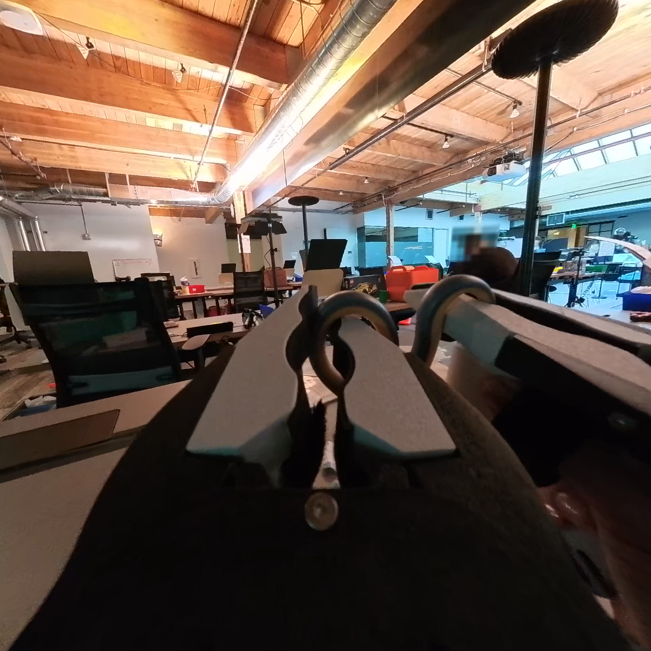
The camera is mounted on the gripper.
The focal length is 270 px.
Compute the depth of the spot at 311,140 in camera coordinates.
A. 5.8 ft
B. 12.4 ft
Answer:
B.
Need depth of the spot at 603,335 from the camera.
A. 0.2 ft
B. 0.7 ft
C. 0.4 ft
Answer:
C.
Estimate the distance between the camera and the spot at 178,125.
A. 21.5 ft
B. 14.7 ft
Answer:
B.
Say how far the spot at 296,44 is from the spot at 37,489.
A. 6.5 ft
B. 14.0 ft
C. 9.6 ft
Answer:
B.
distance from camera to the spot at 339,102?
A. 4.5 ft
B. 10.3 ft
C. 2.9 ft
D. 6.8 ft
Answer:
B.
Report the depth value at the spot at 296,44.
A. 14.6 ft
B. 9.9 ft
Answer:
B.
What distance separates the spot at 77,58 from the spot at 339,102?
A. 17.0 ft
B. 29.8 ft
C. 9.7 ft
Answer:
C.
